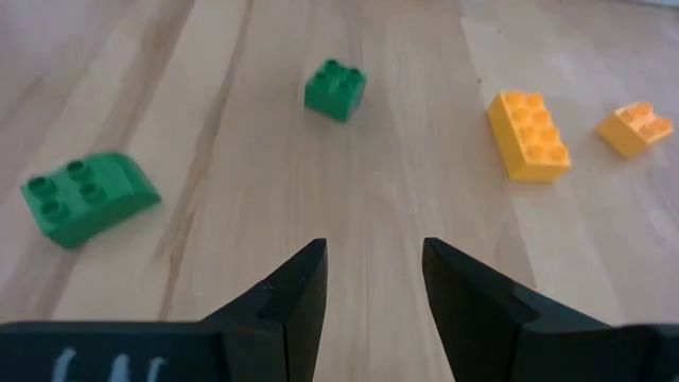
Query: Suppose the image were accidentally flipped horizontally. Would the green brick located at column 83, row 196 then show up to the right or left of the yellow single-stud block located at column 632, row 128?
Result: right
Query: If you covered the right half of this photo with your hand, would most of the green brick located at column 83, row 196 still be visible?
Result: yes
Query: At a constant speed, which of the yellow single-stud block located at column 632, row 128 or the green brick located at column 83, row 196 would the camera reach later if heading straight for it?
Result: the yellow single-stud block
